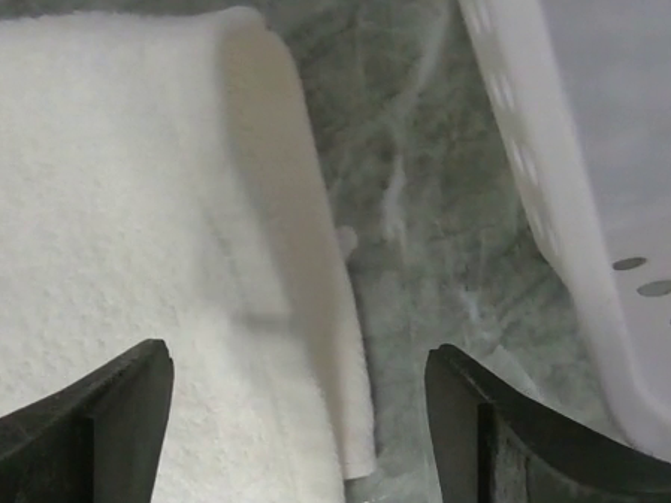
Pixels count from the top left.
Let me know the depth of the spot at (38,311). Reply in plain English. Maybe 18 centimeters.
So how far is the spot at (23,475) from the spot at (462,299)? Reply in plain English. About 12 centimeters.
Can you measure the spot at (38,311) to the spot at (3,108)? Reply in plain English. I get 6 centimeters.
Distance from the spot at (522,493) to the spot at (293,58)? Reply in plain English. Looks like 12 centimeters.
